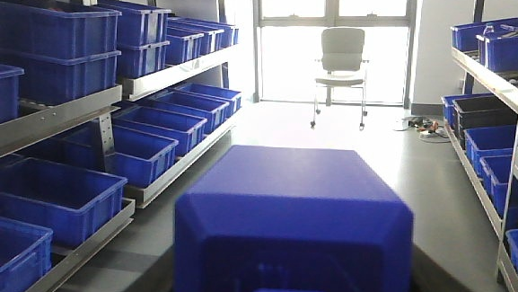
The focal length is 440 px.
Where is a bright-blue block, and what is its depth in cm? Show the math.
Position in the image: (300, 219)
Opposite edges: (175, 250), (409, 266)
Span in the image = √((409 − 175)² + (266 − 250)²) = 235 px
Actual span ≈ 4.4 cm
Depth = focal length × actual span ÷ span in the image = 440 × 4.4 ÷ 235 = 8.2 cm
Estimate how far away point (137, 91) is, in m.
2.073
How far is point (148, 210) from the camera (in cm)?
248.2
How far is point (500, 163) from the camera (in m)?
2.116
